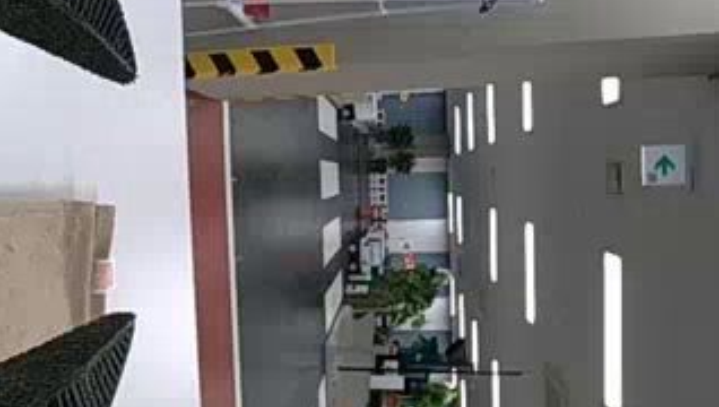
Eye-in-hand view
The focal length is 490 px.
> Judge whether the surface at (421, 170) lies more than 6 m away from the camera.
Yes.
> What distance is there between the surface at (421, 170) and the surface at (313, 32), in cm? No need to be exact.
Roughly 822 cm.
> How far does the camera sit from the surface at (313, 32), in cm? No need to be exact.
Somewhere near 201 cm.
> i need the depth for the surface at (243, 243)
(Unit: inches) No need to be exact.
Its depth is about 130 in.
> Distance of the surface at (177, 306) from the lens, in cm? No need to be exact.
The camera is 53 cm from the surface at (177, 306).
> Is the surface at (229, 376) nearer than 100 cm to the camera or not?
No.
